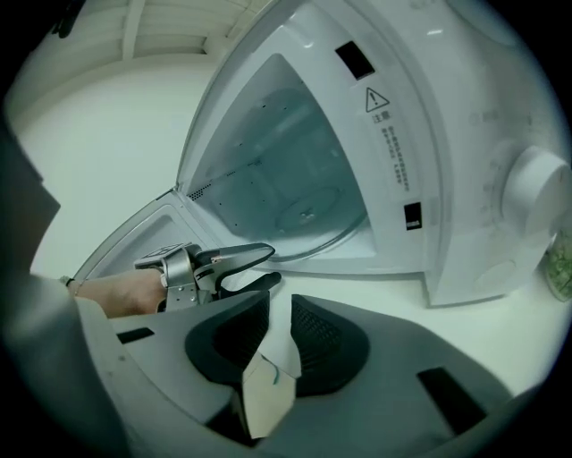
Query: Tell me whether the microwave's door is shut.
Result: No, the microwave's door is open.
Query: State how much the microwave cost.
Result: I can't tell what the microwave cost from a photo.
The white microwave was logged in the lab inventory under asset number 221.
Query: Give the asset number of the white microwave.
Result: Asset number 221.
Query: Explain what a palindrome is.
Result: A palindrome is a word or phrase that reads the same forwards and backwards, such as "level".
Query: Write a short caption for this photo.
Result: A wrist camera's view of grippers in front of an open white microwave.
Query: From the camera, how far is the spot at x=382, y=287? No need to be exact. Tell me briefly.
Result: I'd estimate 126 millimetres.
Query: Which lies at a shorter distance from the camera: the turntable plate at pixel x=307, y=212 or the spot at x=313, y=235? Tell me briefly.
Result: The spot at x=313, y=235, by the look of it.
